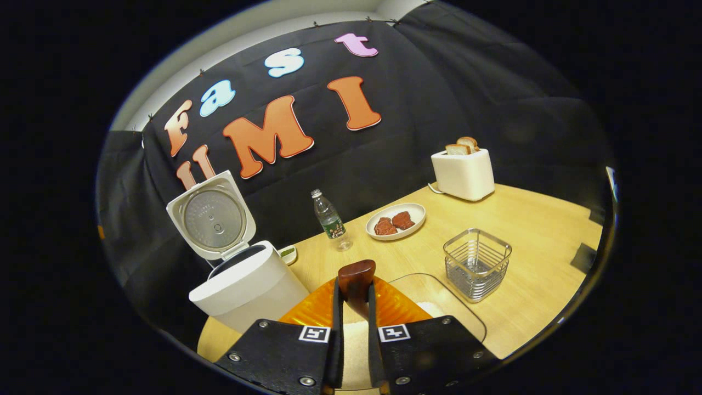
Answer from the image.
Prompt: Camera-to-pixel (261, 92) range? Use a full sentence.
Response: The image puts pixel (261, 92) at a depth of 57.7 cm.

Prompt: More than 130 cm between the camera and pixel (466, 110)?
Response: No.

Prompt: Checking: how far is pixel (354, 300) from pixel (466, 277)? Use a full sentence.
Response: The Euclidean distance from pixel (354, 300) to pixel (466, 277) measures 20.2 cm.

